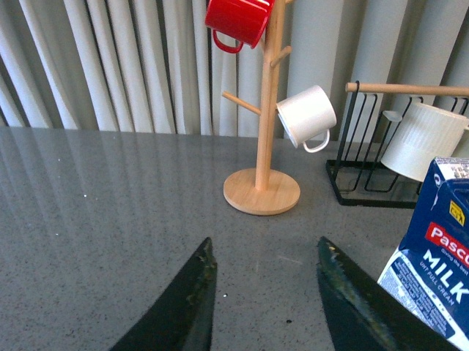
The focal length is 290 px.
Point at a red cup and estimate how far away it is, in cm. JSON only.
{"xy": [242, 20], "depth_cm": 32.8}
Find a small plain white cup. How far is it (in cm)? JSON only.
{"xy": [430, 131], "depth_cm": 39.8}
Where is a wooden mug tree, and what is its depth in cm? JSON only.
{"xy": [261, 190], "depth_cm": 48.6}
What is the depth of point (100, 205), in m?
0.461
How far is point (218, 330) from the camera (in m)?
0.285
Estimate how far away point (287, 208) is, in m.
0.452
